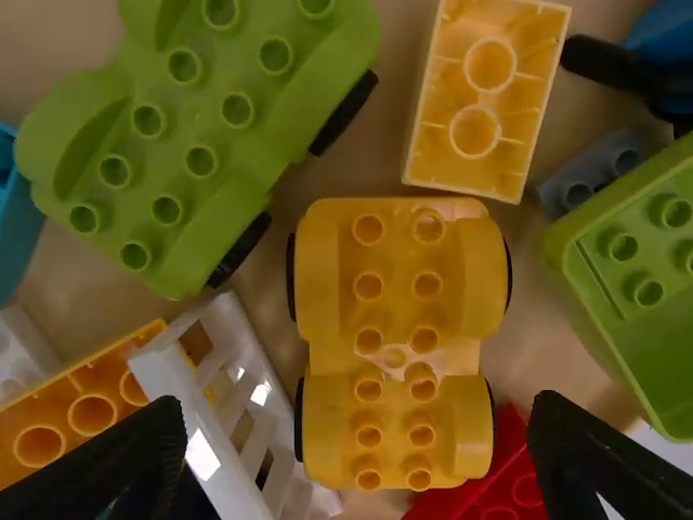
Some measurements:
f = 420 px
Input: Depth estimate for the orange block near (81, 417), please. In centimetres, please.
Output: It's 12.6 centimetres away.
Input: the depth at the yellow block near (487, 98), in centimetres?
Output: Its depth is about 11.2 centimetres.
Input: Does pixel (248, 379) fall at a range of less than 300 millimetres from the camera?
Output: yep
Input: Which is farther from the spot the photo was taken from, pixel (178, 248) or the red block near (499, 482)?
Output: The red block near (499, 482) is deeper.
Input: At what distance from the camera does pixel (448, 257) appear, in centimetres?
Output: I'd estimate 11.7 centimetres.
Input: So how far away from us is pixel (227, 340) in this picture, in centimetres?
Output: 13.8 centimetres.
